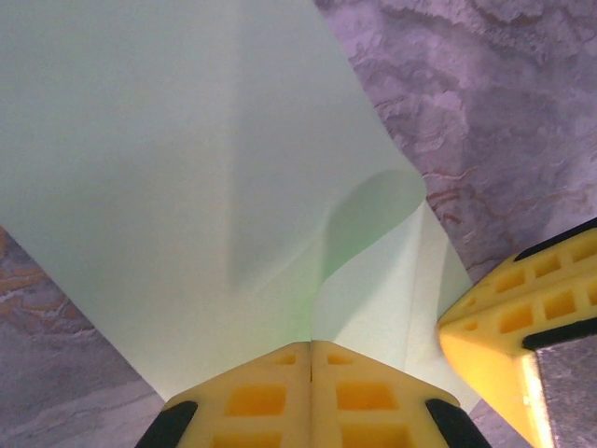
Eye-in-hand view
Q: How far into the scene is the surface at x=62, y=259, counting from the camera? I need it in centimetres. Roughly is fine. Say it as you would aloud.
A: Eight centimetres
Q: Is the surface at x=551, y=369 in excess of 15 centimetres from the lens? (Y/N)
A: N
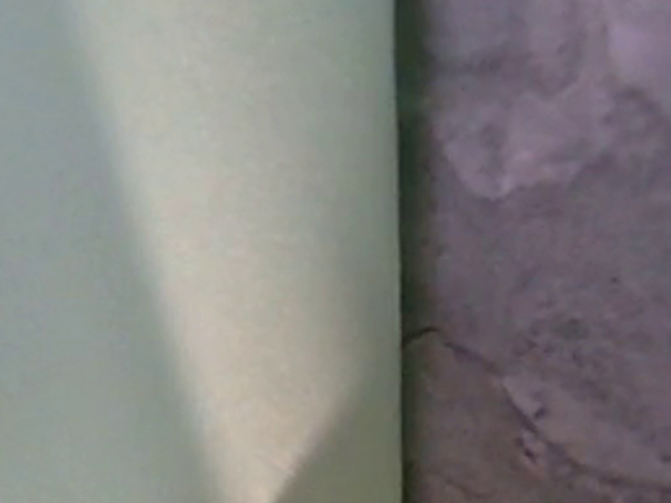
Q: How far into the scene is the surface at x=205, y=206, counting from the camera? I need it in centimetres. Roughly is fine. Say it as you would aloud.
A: Eight centimetres
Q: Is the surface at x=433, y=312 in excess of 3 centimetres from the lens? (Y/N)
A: Y
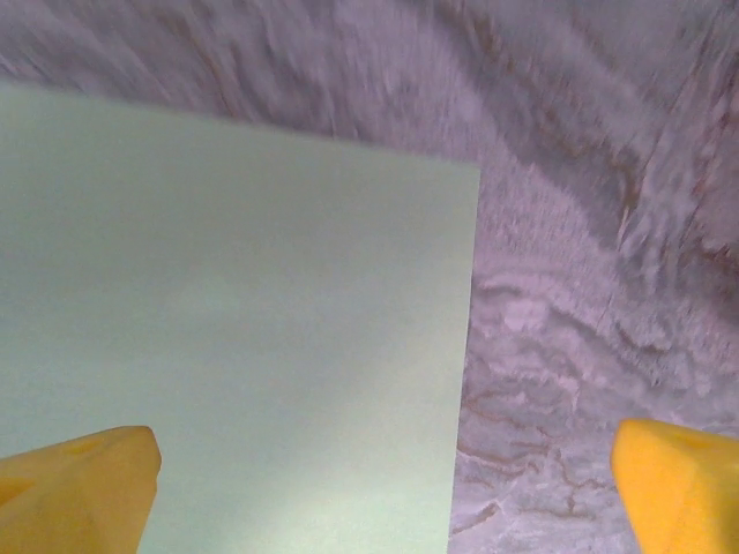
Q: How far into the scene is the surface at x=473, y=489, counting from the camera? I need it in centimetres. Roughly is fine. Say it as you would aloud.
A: Twenty centimetres
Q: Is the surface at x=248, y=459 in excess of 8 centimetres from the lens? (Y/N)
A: Y
